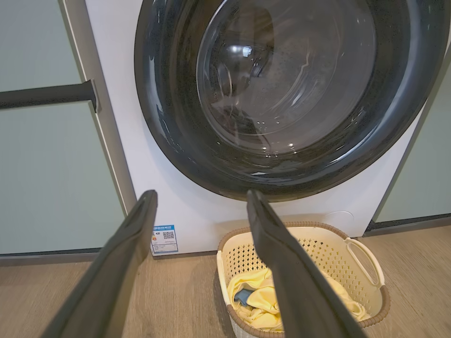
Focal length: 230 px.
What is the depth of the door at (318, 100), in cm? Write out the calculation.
Real size ~ 46.8 cm
Edge pixels: (139, 100), (425, 100)
Apparent size = 425 - 139 = 286 px
Distance = focal length * real size / apparent size = 230 * 46.8 / 286 = 37.6 cm
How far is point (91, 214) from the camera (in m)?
0.538
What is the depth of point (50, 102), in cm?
39.2
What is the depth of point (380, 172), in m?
0.512
